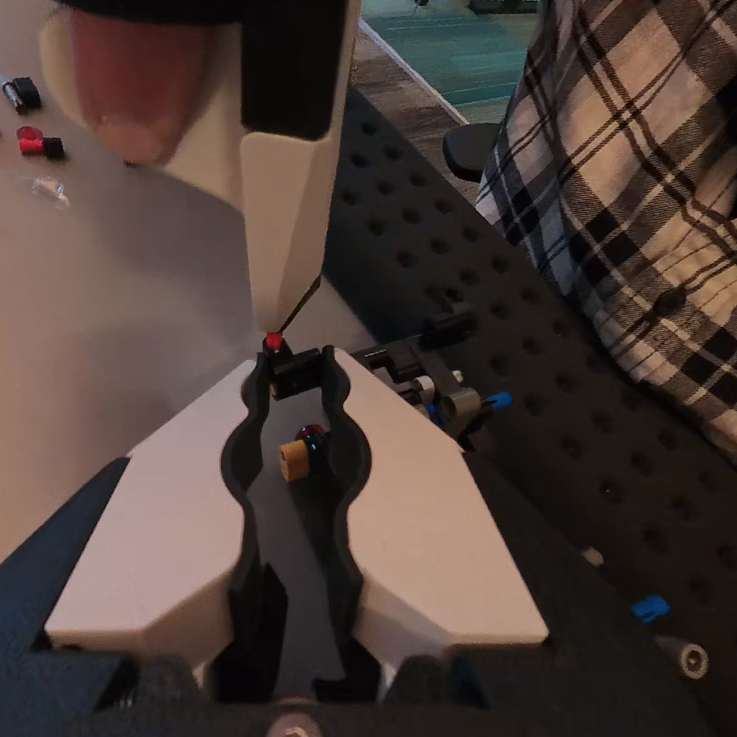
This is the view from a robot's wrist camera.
The estimated depth of pixel (614,40) from the camera is 21.9cm.
The camera is separated from pixel (207,336) by 19.6cm.
The range from the camera to pixel (584,244) is 23.7cm.
